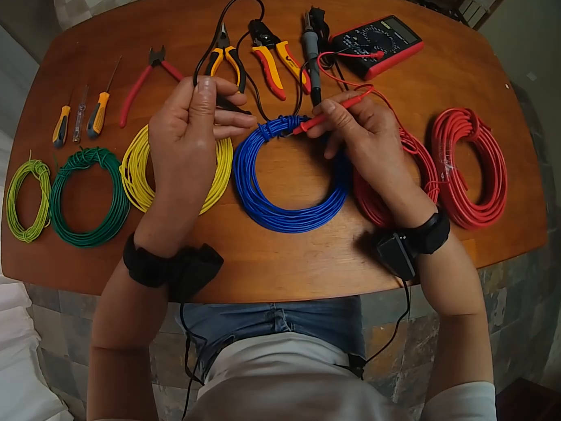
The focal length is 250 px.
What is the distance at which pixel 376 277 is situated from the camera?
0.286 meters

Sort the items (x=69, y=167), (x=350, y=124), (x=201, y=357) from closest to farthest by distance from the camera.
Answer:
1. (x=350, y=124)
2. (x=69, y=167)
3. (x=201, y=357)

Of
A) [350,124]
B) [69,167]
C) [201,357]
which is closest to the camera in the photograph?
[350,124]

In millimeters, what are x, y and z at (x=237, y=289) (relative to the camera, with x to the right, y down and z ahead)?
(-48, 90, 274)

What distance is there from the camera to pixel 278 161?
300 mm

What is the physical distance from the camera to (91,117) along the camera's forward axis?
0.265 m

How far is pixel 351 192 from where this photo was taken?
296 mm

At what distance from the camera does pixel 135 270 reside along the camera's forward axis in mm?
194

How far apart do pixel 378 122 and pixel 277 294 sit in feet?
0.699

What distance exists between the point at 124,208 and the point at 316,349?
0.354 meters

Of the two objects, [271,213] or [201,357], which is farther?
[201,357]

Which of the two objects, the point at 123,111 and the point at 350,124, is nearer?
the point at 350,124

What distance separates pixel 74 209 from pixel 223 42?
1.102ft

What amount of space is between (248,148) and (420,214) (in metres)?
0.201

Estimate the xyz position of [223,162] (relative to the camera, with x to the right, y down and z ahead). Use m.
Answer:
(-0.064, -0.054, 0.275)

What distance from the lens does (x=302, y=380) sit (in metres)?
0.268

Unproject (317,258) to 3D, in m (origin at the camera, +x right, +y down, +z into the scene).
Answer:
(0.043, 0.055, 0.285)

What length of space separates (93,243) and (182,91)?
0.757ft

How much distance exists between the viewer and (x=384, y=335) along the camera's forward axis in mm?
995

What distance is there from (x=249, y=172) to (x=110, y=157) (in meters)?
0.187

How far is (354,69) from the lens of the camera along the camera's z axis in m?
0.323

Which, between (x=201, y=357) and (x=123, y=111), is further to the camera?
(x=201, y=357)

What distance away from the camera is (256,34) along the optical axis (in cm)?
31.9
